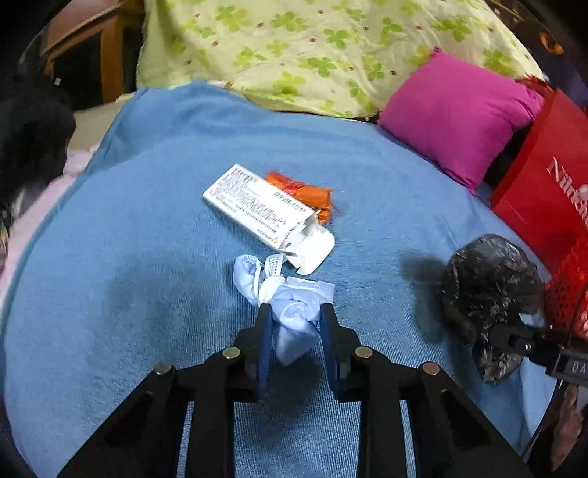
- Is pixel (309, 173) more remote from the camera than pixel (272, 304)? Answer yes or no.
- yes
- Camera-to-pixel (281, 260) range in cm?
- about 15.2 cm
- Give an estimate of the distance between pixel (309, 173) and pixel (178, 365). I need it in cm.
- about 24.8 cm
